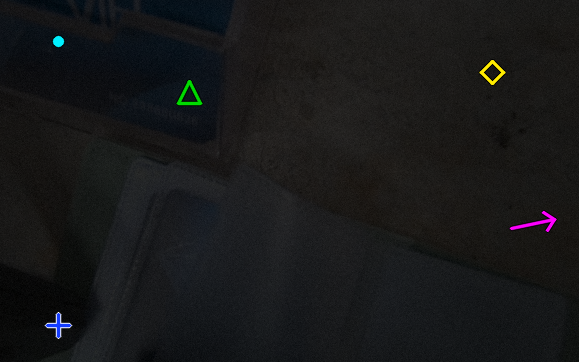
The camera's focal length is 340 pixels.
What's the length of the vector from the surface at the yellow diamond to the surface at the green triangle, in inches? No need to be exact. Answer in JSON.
{"result_in": 4}
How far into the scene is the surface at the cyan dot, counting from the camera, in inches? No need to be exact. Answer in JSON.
{"result_in": 3}
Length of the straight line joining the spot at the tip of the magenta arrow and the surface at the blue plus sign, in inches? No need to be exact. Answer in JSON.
{"result_in": 6}
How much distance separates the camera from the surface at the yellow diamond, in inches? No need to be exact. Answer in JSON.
{"result_in": 5}
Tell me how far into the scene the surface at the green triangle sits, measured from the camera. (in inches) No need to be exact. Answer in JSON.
{"result_in": 3}
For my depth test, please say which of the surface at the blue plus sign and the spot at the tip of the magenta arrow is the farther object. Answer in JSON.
{"result": "spot at the tip of the magenta arrow"}
